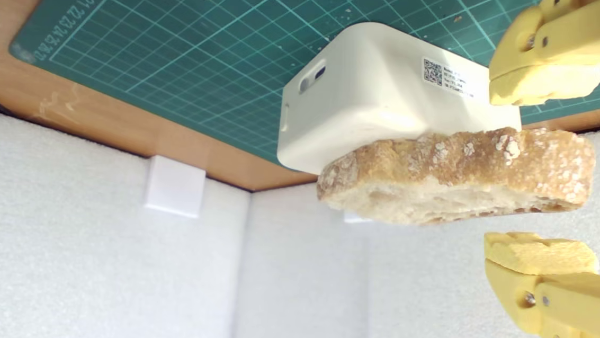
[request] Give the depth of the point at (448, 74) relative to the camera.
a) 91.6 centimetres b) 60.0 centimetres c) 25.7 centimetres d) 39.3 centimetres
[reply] c
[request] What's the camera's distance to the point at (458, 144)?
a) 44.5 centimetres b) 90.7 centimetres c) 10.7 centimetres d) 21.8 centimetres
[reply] d
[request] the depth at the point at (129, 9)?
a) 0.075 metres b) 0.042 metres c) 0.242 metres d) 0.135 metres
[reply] c
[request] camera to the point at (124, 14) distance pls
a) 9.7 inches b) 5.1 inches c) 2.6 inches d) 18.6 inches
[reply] a
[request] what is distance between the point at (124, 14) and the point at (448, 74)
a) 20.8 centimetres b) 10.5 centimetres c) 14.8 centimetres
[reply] a
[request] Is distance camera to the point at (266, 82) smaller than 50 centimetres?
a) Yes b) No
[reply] a
